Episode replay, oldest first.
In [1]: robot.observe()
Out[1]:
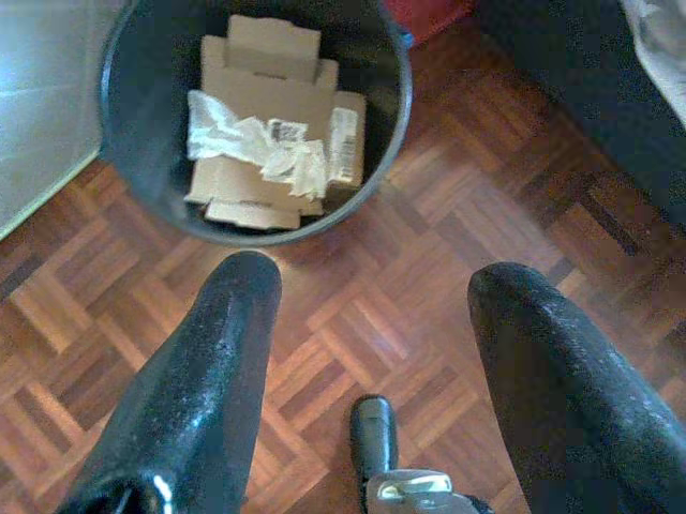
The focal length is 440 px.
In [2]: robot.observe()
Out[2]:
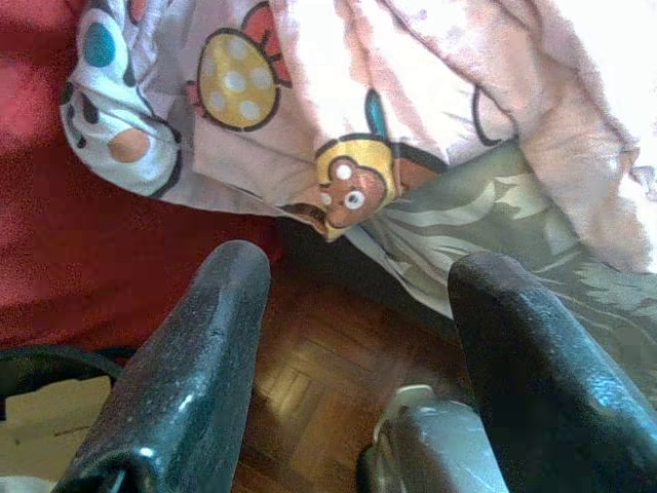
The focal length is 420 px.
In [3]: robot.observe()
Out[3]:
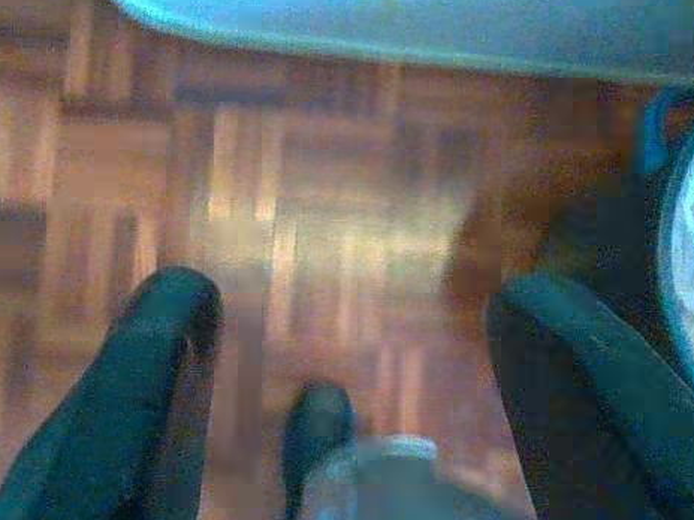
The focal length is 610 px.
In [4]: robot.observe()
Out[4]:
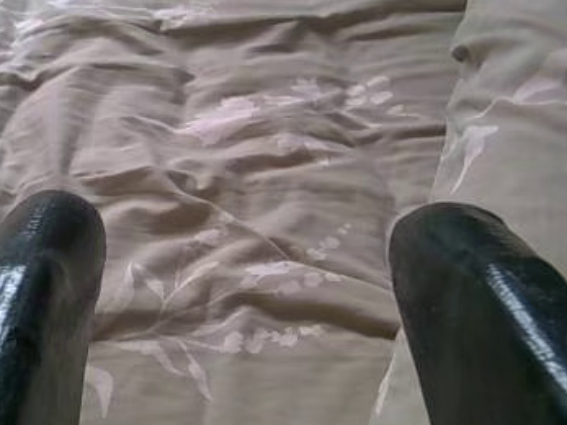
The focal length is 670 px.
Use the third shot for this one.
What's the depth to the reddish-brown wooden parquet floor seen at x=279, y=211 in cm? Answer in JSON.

{"answer_cm": 64.1}

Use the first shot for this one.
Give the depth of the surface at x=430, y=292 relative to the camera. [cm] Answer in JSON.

{"answer_cm": 67.7}

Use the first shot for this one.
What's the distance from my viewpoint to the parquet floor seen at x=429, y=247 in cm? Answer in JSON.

{"answer_cm": 68.1}

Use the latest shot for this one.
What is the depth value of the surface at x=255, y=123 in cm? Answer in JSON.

{"answer_cm": 54.0}

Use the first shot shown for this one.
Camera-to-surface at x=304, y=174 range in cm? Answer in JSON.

{"answer_cm": 55.0}

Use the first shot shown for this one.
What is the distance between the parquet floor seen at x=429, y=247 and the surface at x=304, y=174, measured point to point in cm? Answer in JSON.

{"answer_cm": 24.4}

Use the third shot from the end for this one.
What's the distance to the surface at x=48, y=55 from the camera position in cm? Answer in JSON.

{"answer_cm": 28.2}

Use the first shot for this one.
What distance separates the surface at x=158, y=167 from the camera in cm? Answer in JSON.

{"answer_cm": 46.7}

